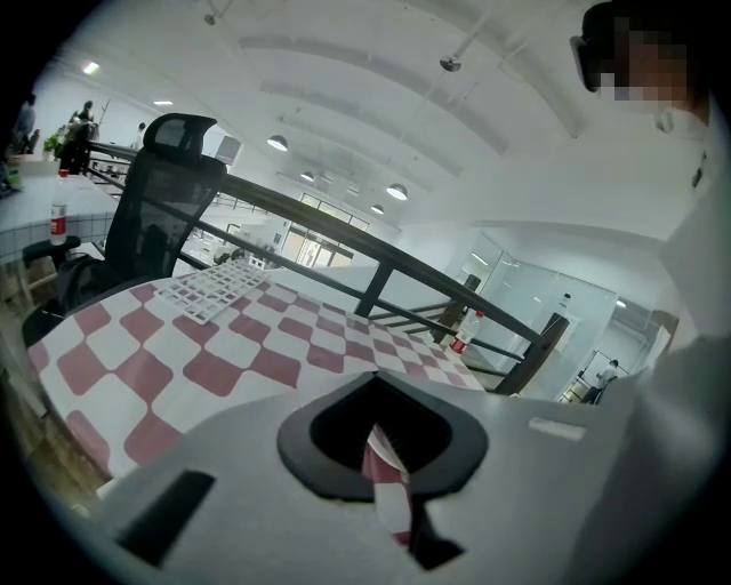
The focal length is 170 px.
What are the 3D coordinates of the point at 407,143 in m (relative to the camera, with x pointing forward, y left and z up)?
(3.193, -0.866, 3.399)

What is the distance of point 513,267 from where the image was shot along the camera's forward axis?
3.694m

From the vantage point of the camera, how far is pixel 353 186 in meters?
5.513

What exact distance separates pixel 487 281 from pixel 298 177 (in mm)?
6810

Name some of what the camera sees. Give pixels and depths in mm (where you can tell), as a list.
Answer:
- black chair [160, 183]
- rack [217, 283]: 406 mm
- dark railing [382, 270]: 732 mm

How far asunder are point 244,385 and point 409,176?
540.7 cm

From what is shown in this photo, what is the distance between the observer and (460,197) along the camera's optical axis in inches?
134.05

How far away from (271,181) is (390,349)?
6.585m

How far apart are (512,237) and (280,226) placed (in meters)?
6.587

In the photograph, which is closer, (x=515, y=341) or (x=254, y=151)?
(x=515, y=341)

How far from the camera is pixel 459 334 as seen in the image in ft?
2.319

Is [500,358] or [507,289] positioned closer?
[500,358]

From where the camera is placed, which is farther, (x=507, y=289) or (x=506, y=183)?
(x=507, y=289)

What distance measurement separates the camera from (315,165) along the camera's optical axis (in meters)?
4.886

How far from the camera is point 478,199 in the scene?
2.836 metres

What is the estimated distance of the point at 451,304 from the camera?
263.6 centimetres

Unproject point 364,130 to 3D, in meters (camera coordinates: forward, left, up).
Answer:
(3.191, 0.104, 3.786)

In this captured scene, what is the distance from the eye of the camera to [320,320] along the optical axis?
0.527m
